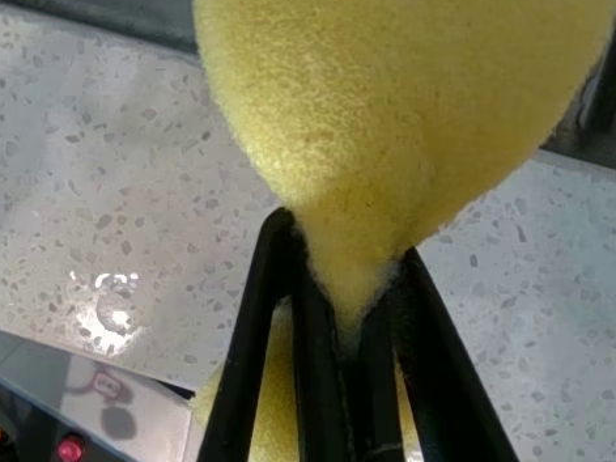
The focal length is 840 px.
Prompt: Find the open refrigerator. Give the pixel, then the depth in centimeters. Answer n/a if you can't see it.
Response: n/a

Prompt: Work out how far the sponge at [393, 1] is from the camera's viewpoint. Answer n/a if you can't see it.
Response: Roughly 10.1 cm.

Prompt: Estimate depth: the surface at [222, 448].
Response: Roughly 8.4 cm.

